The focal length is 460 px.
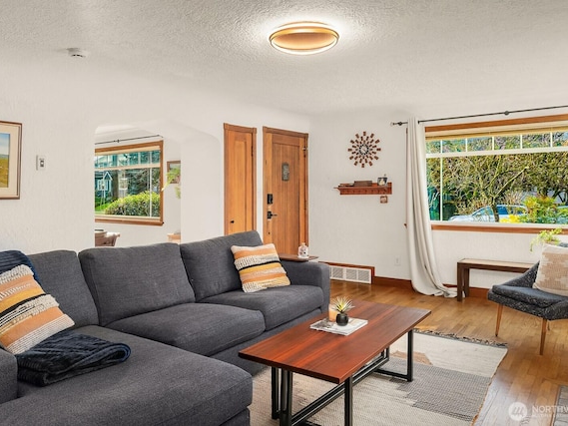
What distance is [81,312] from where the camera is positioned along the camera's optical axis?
2718 millimetres

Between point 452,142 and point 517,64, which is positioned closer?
point 517,64

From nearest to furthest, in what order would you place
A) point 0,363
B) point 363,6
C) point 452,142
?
point 0,363, point 363,6, point 452,142

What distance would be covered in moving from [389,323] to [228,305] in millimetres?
1155

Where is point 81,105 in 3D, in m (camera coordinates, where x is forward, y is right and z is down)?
(4.04, -1.80, -0.96)

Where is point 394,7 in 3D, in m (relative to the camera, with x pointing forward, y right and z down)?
(2.67, 0.65, -1.20)

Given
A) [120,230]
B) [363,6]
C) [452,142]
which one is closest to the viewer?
[363,6]

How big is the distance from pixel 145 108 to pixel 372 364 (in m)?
3.15

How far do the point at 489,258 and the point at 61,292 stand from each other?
474 centimetres

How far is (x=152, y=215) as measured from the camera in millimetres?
8229

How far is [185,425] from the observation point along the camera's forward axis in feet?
5.99

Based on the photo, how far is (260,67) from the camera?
397 cm

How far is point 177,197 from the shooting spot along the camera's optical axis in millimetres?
7756

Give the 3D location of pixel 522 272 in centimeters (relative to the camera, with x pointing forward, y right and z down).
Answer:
(496, 259, 65)

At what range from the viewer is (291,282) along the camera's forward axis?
400cm

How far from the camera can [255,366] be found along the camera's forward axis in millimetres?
3095

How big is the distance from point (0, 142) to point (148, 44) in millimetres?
1440

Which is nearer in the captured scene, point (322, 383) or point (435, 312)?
point (322, 383)

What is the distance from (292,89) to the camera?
482 centimetres

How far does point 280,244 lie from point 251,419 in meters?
3.88

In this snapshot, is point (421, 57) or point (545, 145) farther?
point (545, 145)

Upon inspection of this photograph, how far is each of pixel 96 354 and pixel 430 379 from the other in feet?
7.00

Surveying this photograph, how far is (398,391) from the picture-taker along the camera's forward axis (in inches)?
112
